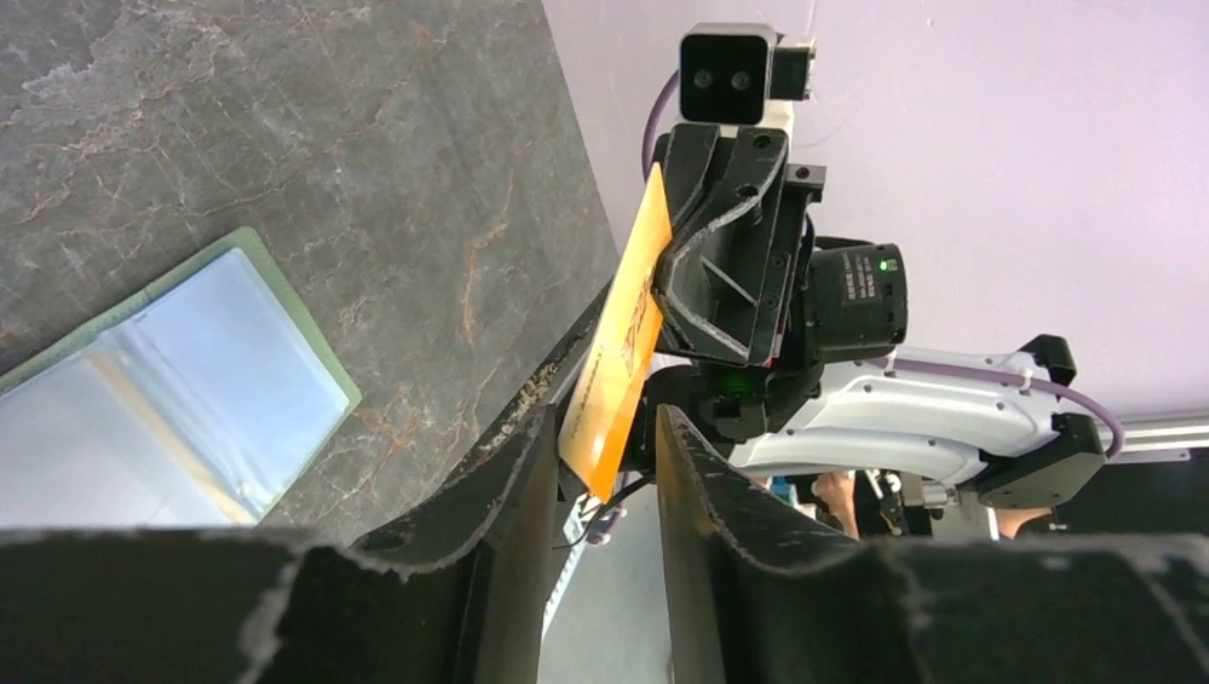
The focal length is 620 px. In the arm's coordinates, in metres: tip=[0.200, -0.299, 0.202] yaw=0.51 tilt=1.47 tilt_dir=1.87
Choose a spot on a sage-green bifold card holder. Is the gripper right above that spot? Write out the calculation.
Sage-green bifold card holder: at (178, 406)
Going straight down, the gripper lands at: (585, 423)
Gap right in the image ≈ 0.003 m
Gap up in the image ≈ 0.034 m
Image right, in the arm's axes = (cos(yaw), sin(yaw)) = (cos(0.51), sin(0.51)) = (0.873, 0.488)
Image up, in the arm's axes = (-sin(yaw), cos(yaw)) = (-0.488, 0.873)
Move = gap right · image right + gap up · image up = 0.003 · (0.873, 0.488) + 0.034 · (-0.488, 0.873) = (-0.014, 0.031) m
Goal = tip + move = (0.200, -0.299) + (-0.014, 0.031) = (0.186, -0.268) m
Length of the move = √((-0.014)² + 0.031²) = 0.034 m
Lined up (within 0.02 m)? 0.034 ≥ 0.02, so no
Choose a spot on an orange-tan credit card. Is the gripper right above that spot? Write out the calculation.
Orange-tan credit card: at (610, 384)
Going straight down, the gripper lands at: (585, 423)
Gap right in the image ≈ 0.009 m
Gap up in the image ≈ 0.013 m
Image right, in the arm's axes = (cos(yaw), sin(yaw)) = (cos(0.51), sin(0.51)) = (0.873, 0.488)
Image up, in the arm's axes = (-sin(yaw), cos(yaw)) = (-0.488, 0.873)
Move = gap right · image right + gap up · image up = 0.009 · (0.873, 0.488) + 0.013 · (-0.488, 0.873) = (0.002, 0.016) m
Goal = tip + move = (0.200, -0.299) + (0.002, 0.016) = (0.202, -0.283) m
Length of the move = √(0.002² + 0.016²) = 0.016 m
Lined up (within 0.02 m)? 0.016 < 0.02, so yes
